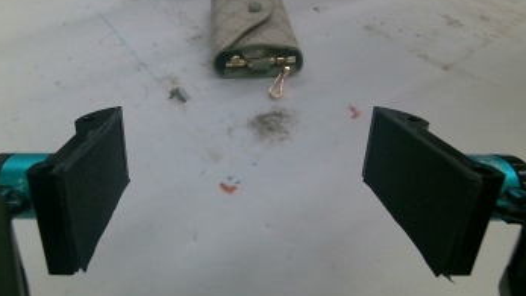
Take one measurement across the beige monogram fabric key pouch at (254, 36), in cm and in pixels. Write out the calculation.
Real size: about 5.8 cm
Opposite edges: (212, 38), (294, 36)
Size in the image = sqrt((294 - 212)^2 + (38 - 36)^2) = 82 px
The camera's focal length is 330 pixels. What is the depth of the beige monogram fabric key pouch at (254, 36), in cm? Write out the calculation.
Distance from the camera = focal length * real size / size in the image = 330 * 5.8 / 82 = 23.3 cm
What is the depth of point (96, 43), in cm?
27.4
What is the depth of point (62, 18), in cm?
30.4
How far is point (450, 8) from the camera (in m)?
0.303
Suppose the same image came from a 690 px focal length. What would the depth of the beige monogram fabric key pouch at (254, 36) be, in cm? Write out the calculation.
Distance from the camera = focal length * real size / size in the image = 690 * 5.8 / 82 = 48.8 cm
